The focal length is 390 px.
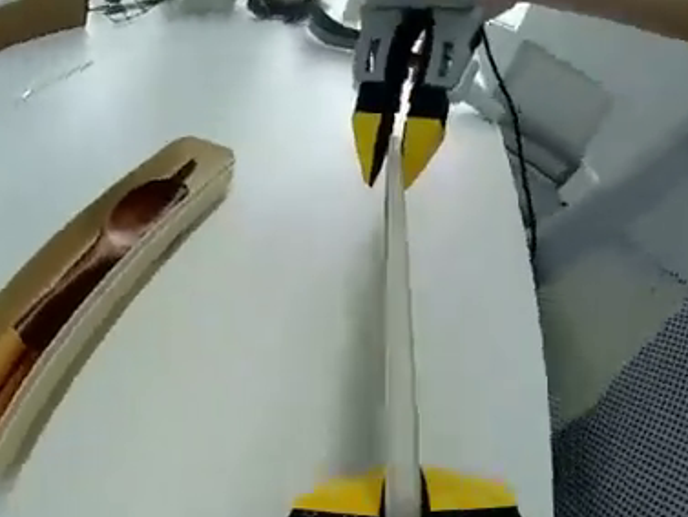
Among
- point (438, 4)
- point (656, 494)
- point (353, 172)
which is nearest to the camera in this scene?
point (656, 494)

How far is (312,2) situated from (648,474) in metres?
0.802

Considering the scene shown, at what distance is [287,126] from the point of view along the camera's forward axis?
352mm

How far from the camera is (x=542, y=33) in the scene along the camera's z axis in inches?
67.28

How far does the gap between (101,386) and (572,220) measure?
35.8 cm

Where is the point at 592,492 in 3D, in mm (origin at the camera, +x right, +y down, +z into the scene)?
(136, 133, 155)

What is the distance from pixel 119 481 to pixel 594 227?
365 millimetres

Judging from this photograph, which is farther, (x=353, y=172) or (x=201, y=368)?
(x=353, y=172)

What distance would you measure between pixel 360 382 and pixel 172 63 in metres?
0.472

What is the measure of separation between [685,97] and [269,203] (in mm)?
2360

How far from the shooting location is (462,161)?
1.332 feet

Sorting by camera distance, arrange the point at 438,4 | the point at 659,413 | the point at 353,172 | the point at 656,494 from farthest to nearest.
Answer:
1. the point at 353,172
2. the point at 438,4
3. the point at 659,413
4. the point at 656,494

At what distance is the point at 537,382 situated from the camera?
0.204 metres

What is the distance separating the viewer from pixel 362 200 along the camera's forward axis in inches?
11.45

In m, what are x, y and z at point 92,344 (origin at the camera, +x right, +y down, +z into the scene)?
(-0.122, 0.036, 0.151)

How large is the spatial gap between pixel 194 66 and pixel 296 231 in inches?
13.32

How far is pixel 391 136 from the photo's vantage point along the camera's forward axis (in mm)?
250

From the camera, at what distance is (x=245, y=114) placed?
0.352m

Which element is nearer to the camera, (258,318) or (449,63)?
(258,318)

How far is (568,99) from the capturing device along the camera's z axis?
1242 millimetres

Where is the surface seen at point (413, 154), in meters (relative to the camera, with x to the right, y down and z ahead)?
(0.041, -0.065, 0.231)

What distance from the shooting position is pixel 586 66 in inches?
64.68

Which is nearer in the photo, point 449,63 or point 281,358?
point 281,358
